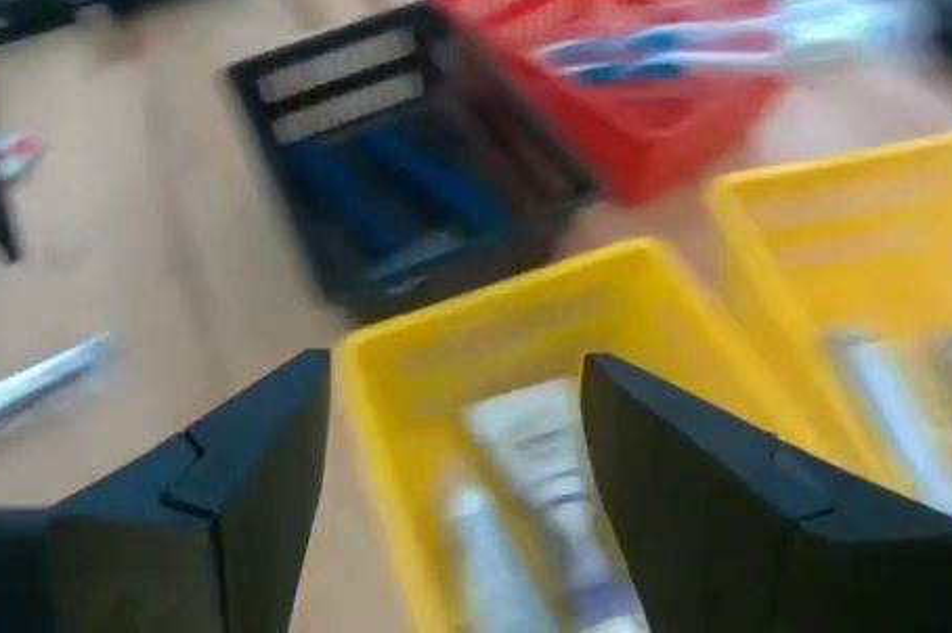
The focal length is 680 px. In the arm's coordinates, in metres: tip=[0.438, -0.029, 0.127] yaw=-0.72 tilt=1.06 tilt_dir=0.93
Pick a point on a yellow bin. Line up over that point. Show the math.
Yellow bin: at (661, 307)
Spot straight below the gripper: (493, 573)
Gap right in the picture ≈ 0.062 m
Gap up in the picture ≈ 0.077 m
Picture right, in the arm's axes = (cos(yaw), sin(yaw)) = (cos(-0.72), sin(-0.72)) = (0.752, -0.659)
Picture up, in the arm's axes = (-sin(yaw), cos(yaw)) = (0.659, 0.752)
Move = gap right · picture right + gap up · picture up = 0.062 · (0.752, -0.659) + 0.077 · (0.659, 0.752) = (0.097, 0.017) m
New position = tip + move = (0.438, -0.029) + (0.097, 0.017) = (0.535, -0.012) m
Length of the move = √(0.097² + 0.017²) = 0.098 m
Lined up before the move (within 0.02 m)? 0.098 ≥ 0.02, so no
